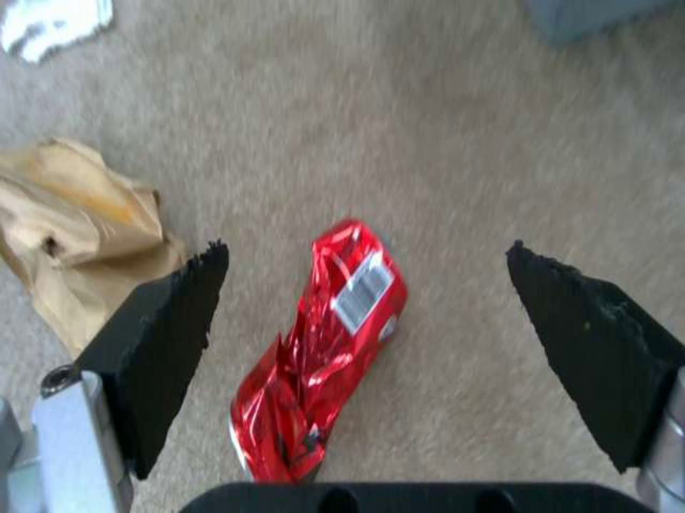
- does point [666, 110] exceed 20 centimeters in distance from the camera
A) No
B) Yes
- B
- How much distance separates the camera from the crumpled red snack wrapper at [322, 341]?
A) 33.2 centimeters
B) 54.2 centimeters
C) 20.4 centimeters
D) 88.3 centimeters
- C
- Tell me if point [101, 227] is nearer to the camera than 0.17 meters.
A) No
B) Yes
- A
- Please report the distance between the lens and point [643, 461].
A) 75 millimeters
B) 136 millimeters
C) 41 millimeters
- A
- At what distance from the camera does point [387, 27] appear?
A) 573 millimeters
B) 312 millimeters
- B
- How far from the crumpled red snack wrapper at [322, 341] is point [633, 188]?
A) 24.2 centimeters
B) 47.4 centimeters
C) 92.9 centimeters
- A
